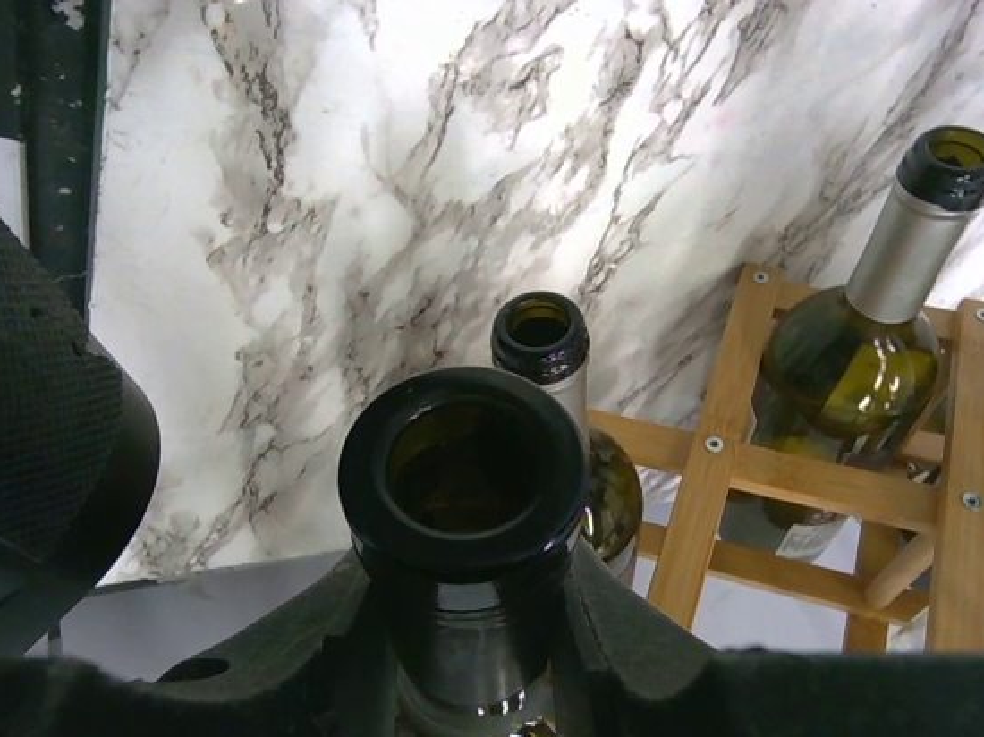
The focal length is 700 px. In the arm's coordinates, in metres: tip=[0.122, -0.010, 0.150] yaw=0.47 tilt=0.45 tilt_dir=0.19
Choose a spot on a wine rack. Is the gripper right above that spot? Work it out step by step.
Wine rack: at (961, 519)
Going straight down, the gripper lands at: (305, 160)
Offset right in the image ~ 0.195 m
Offset up in the image ~ -0.124 m
Image right, in the arm's axes = (cos(yaw), sin(yaw)) = (cos(0.47), sin(0.47)) = (0.892, 0.453)
Image up, in the arm's axes = (-sin(yaw), cos(yaw)) = (-0.453, 0.892)
Move = offset right * image right + offset up * image up = 0.195 * (0.892, 0.453) + (-0.124) * (-0.453, 0.892) = (0.230, -0.022) m
New position = tip + move = (0.122, -0.010) + (0.230, -0.022) = (0.352, -0.032) m
Length of the move = sqrt(0.230**2 + (-0.022)**2) = 0.231 m
Lined up (within 0.02 m)? 0.231 >= 0.02, so no
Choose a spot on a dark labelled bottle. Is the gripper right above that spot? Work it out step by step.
Dark labelled bottle: at (464, 480)
Going straight down, the gripper lands at: (305, 160)
Offset right in the image ~ -0.005 m (measured parallel to the ground, though from here the point appears right of the landing spot)
Offset up in the image ~ 0.035 m (measured parallel to the ground, though from here the point appears below the landing spot)
Image right, in the arm's axes = (cos(yaw), sin(yaw)) = (cos(0.47), sin(0.47)) = (0.892, 0.453)
Image up, in the arm's axes = (-sin(yaw), cos(yaw)) = (-0.453, 0.892)
Move = offset right * image right + offset up * image up = -0.005 * (0.892, 0.453) + 0.035 * (-0.453, 0.892) = (-0.020, 0.029) m
New position = tip + move = (0.122, -0.010) + (-0.020, 0.029) = (0.102, 0.019) m
Length of the move = sqrt((-0.020)**2 + 0.029**2) = 0.035 m
Lined up (within 0.02 m)? 0.035 >= 0.02, so no
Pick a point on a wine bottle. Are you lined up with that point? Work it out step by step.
Wine bottle: at (850, 364)
Going straight down, the gripper lands at: (305, 160)
Offset right in the image ~ 0.184 m
Offset up in the image ~ -0.097 m
Image right, in the arm's axes = (cos(yaw), sin(yaw)) = (cos(0.47), sin(0.47)) = (0.892, 0.453)
Image up, in the arm's axes = (-sin(yaw), cos(yaw)) = (-0.453, 0.892)
Move = offset right * image right + offset up * image up = 0.184 * (0.892, 0.453) + (-0.097) * (-0.453, 0.892) = (0.208, -0.003) m
New position = tip + move = (0.122, -0.010) + (0.208, -0.003) = (0.330, -0.013) m
Length of the move = sqrt(0.208**2 + (-0.003)**2) = 0.208 m
Lined up (within 0.02 m)? 0.208 >= 0.02, so no
